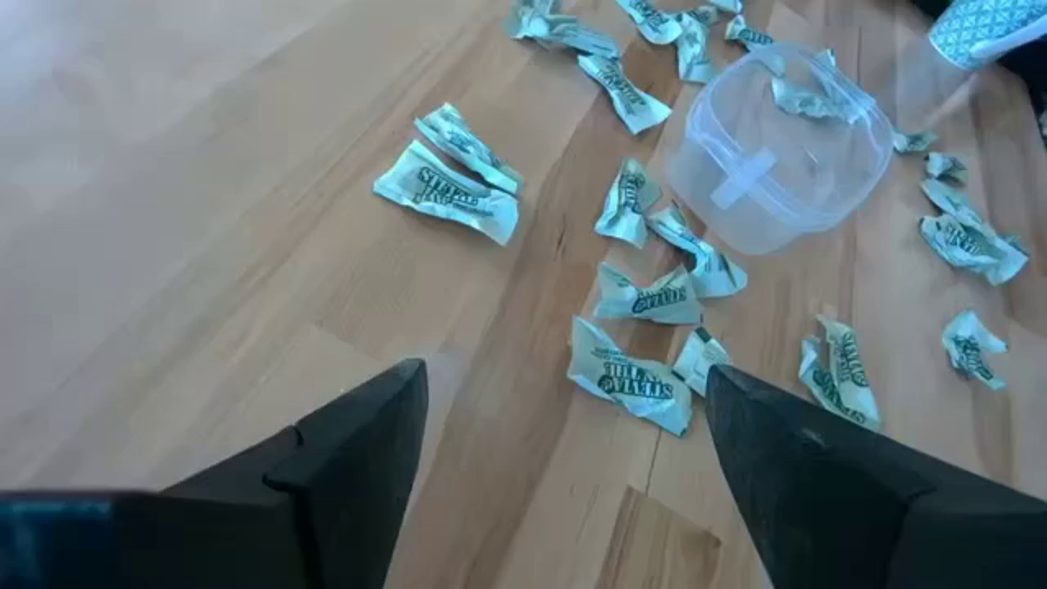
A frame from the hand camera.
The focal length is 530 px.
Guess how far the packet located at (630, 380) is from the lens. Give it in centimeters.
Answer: Depth: 22.0 cm.
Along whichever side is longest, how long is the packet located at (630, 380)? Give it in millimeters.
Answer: Roughly 60 mm at its longest.
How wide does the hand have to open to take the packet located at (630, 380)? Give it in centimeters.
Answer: Close to 2.1 cm.
